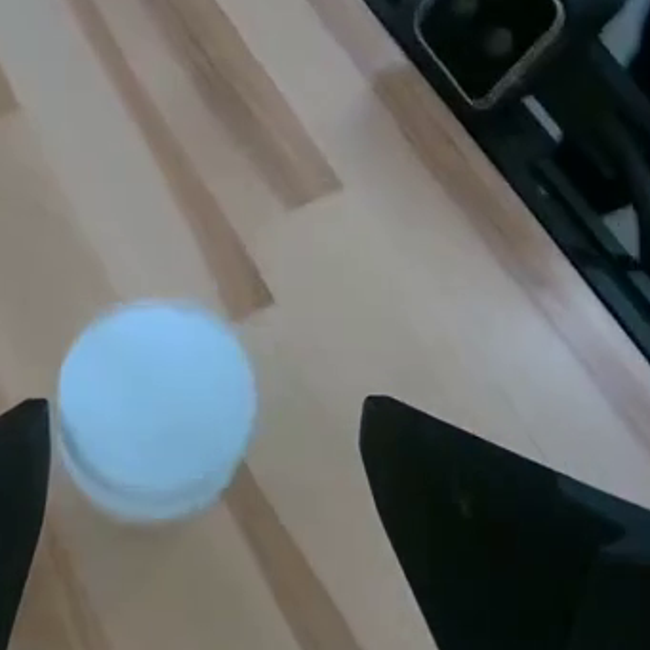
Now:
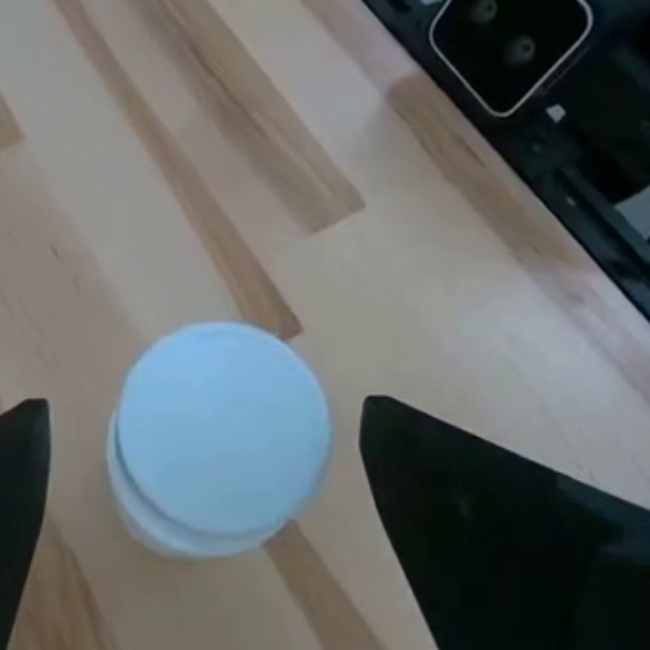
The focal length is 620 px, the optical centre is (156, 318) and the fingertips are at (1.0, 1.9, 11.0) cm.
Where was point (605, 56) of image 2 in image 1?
[576, 50]
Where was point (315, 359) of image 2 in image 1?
[288, 331]
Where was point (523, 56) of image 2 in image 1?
[501, 48]
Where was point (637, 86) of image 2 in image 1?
[605, 81]
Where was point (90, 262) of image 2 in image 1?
[75, 227]
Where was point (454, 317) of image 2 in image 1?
[423, 296]
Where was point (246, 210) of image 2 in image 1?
[227, 184]
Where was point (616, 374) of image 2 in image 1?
[576, 362]
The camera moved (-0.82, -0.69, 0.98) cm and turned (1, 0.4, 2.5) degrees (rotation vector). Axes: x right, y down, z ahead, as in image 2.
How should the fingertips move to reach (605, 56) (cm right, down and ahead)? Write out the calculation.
Same point in image 1: (576, 50)
Lens distortion: small
Without the rotation = (576, 50) rotated by (-1, -0.4, -2.5) degrees = (555, 46)
Shift in x = 555 - 605 = -50 px
Pixels from centre = 555 - 156 = 399 px
Depth = (focal length · move right - pixels from centre · move ahead) / shift = (620 · (-0.82) - 399 · 0.98) / (-50) = (-508.4 - 391.02) / (-50) = -899.42 / (-50) = 18.0 cm
Right of the camera ≈ 13.2 cm
Down from the camera ≈ -7.7 cm
From the fingertips = (right, down, depth) - fingertips = (13.2, -7.7, 18.0) - (1.0, 1.9, 11.0) = (12.2, -9.6, 7.0) cm
Between the fingers? no
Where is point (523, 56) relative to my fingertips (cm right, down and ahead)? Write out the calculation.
Same point in image 1: (501, 48)
Lens distortion: small
Without the rotation = (501, 48) rotated by (-1, -0.4, -2.5) degrees = (481, 47)
Shift in x = 481 - 523 = -42 px
Pixels from centre = 481 - 156 = 325 px
Depth = (focal length · move right - pixels from centre · move ahead) / shift = (620 · (-0.82) - 325 · 0.98) / (-42) = (-508.4 - 318.5) / (-42) = -826.9 / (-42) = 19.7 cm
Right of the camera ≈ 11.8 cm
Down from the camera ≈ -8.5 cm
From the fingertips = (right, down, depth) - fingertips = (11.8, -8.5, 19.7) - (1.0, 1.9, 11.0) = (10.8, -10.4, 8.7) cm
Between the fingers? no
